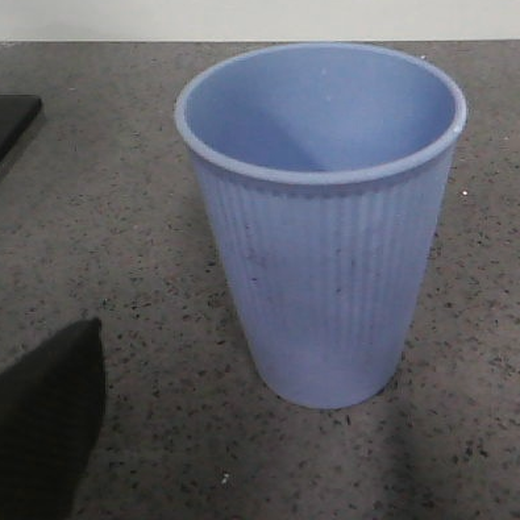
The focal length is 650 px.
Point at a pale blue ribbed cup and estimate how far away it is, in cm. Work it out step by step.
Pixel: (323, 144)
Edges: (298, 43), (399, 356)
Span in pixels = sqrt((399 - 298)**2 + (356 - 43)**2) = 329 px
Actual span ~ 11.2 cm
Depth = focal length * actual span / span in pixels = 650 * 11.2 / 329 = 22.1 cm
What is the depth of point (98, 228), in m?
0.310
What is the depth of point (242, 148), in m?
0.207
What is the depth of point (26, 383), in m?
0.084
